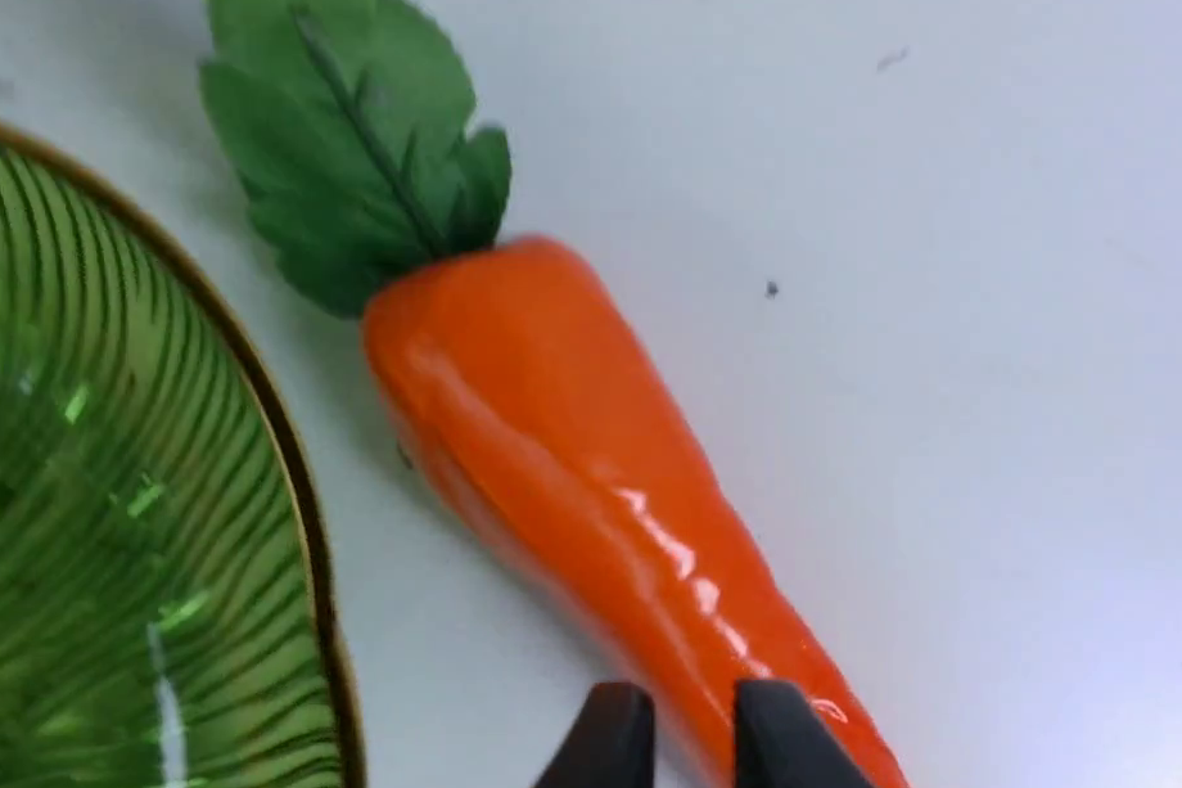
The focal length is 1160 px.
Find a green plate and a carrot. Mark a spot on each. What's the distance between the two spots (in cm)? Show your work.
Green plate: at (85, 743), depth ≈ 19.0 cm
Carrot: at (547, 441), depth ≈ 17.9 cm
Gap in the image plane ≈ 9.0 cm
Depth gap = 19.0 - 17.9 = 1.1 cm
Straight-line distance = √(gap in the image plane² + depth gap²) = √(9.0² + 1.1²) = 9.1 cm
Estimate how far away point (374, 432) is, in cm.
20.8
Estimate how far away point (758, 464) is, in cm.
21.5
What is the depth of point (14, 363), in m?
0.186
